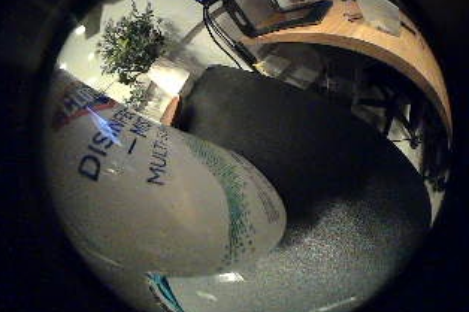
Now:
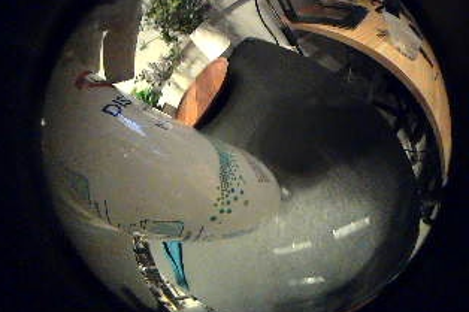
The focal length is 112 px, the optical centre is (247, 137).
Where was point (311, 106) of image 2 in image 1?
[264, 155]
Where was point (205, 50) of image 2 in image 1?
[164, 86]
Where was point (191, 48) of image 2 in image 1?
[153, 86]
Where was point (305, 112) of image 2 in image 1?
[256, 166]
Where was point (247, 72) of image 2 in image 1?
[200, 107]
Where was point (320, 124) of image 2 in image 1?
[280, 188]
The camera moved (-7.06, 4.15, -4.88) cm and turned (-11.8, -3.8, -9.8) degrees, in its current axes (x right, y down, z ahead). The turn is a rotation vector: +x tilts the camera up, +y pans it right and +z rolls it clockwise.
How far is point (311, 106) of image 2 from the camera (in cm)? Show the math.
In image 1: (264, 155)
Lens distortion: too large to triangulate
Depth by eye ~ 14.2 cm
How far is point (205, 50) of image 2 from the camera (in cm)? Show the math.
In image 1: (164, 86)
Lens distortion: too large to triangulate
Depth by eye ~ 31.5 cm
